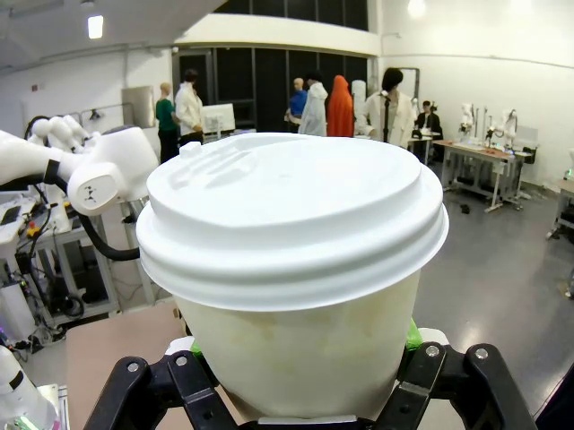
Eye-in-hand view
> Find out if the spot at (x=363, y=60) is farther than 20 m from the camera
No
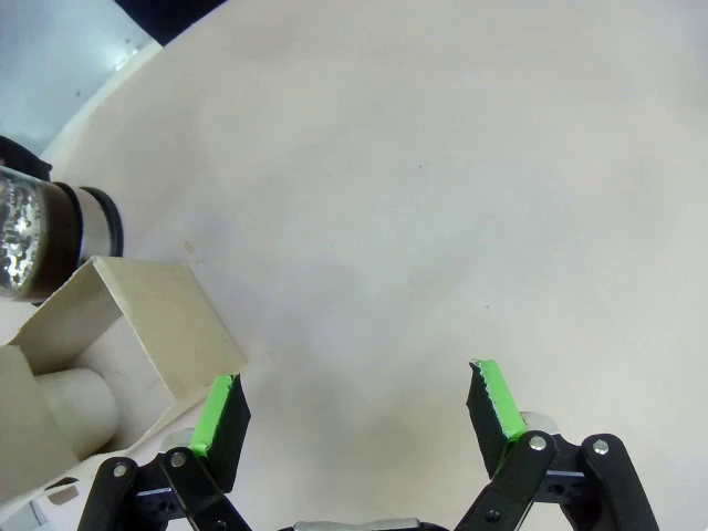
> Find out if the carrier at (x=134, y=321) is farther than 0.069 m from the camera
Yes
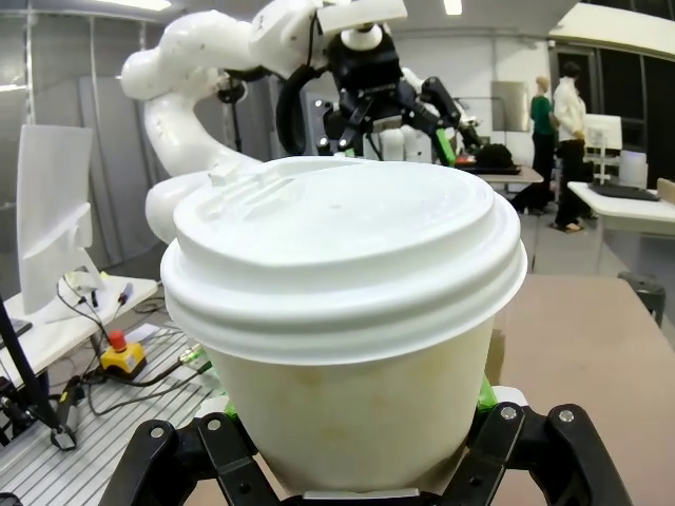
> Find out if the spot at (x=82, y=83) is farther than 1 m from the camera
Yes
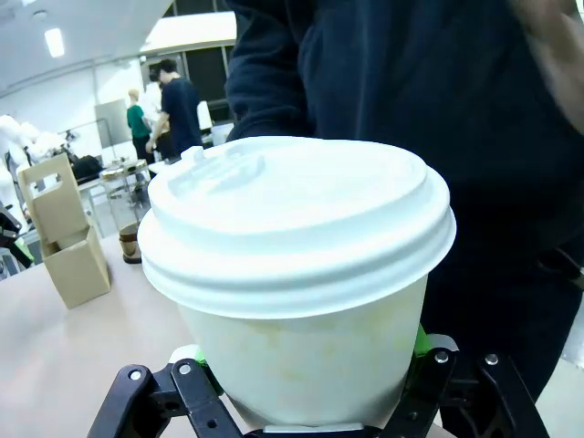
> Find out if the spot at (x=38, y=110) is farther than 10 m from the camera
No
